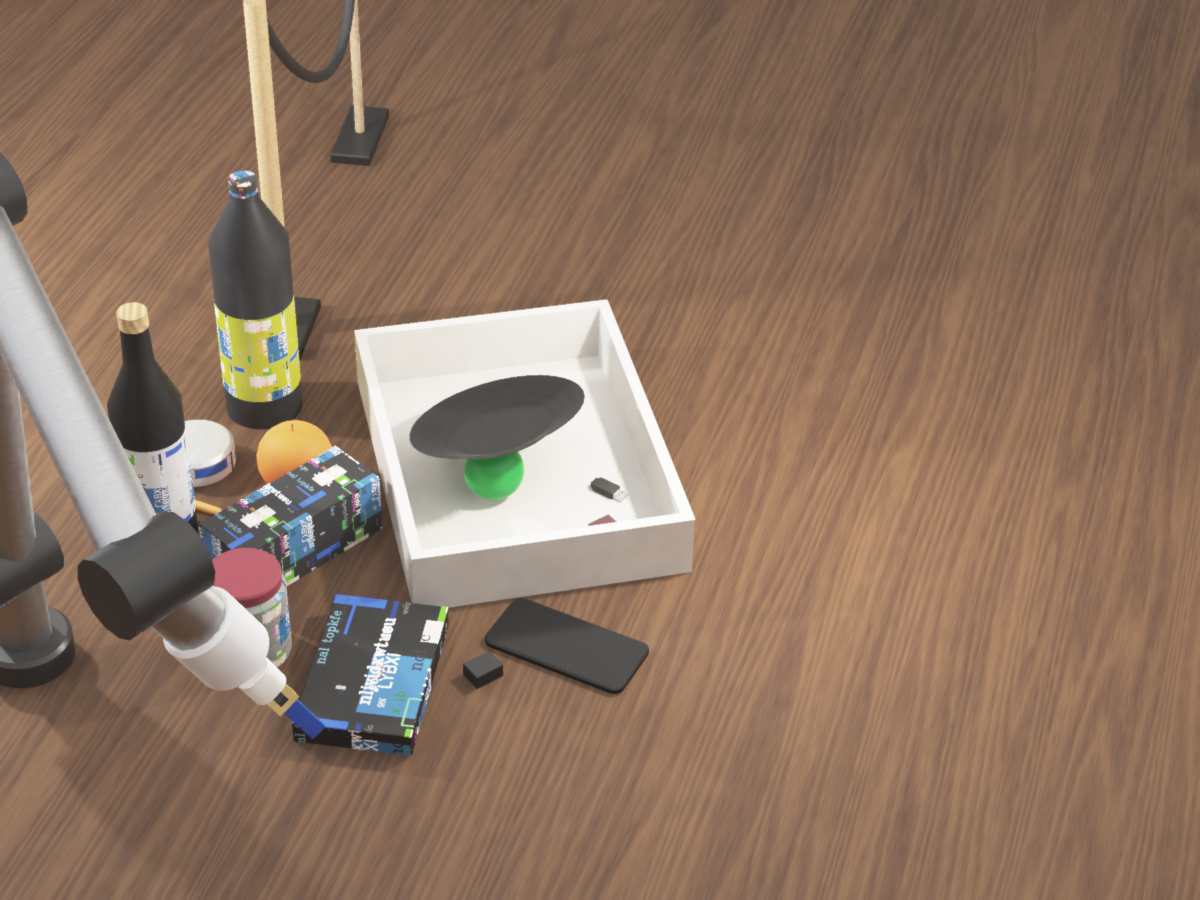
<question>What depth does the camera see the box seen at (302, 515) at (metres)?</question>
<answer>approx. 2.35 meters</answer>
<question>What depth does the camera see the plug seen at (608, 489) at (metres)?</question>
<answer>approx. 2.48 meters</answer>
<question>What depth does the camera see the surface at (290, 513) at (metres)?</question>
<answer>approx. 2.35 meters</answer>
<question>What depth does the camera see the bottle seen at (255, 309) at (metres)?</question>
<answer>approx. 2.47 meters</answer>
<question>What depth does the camera see the surface at (654, 658) at (metres)?</question>
<answer>approx. 2.30 meters</answer>
<question>What depth does the camera see the surface at (442, 59) at (metres)?</question>
<answer>approx. 3.22 meters</answer>
<question>Work out whether the surface at (345, 668) or the surface at (959, 217) is the more distant one.</question>
<answer>the surface at (959, 217)</answer>
